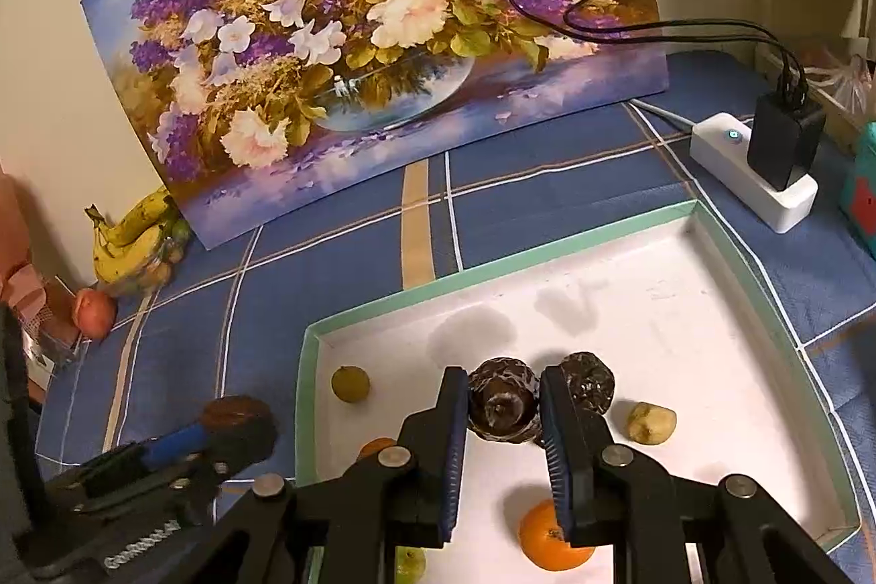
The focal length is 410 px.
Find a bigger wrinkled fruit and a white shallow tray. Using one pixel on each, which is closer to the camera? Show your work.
Bigger wrinkled fruit: at (502, 410), depth ≈ 12.0 cm
White shallow tray: at (655, 292), depth ≈ 25.3 cm
Depths: 12.0 < 25.3
Answer: bigger wrinkled fruit
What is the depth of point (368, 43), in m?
0.328
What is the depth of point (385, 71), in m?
0.347
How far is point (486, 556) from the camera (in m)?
0.184
